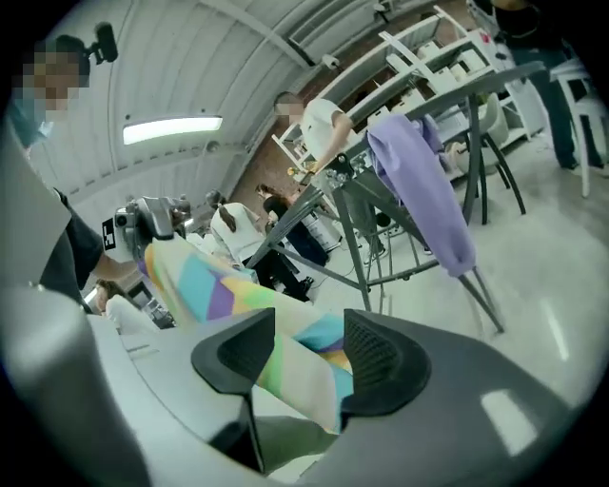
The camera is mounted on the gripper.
the rack seen at [350, 237] further than 0.5 meters from cam
(a) Yes
(b) No
b

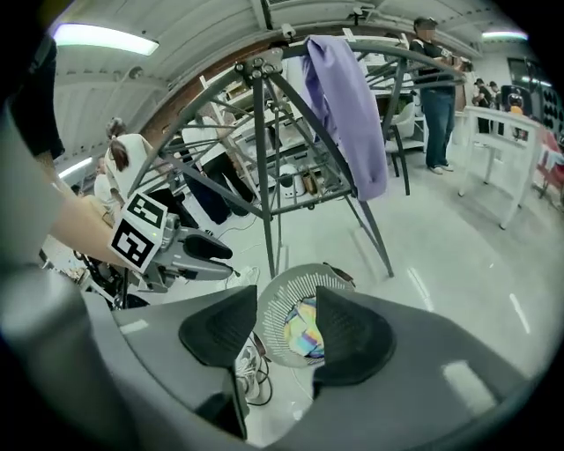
the basket seen at [286, 299] further than 0.4 meters from cam
(a) No
(b) Yes
b

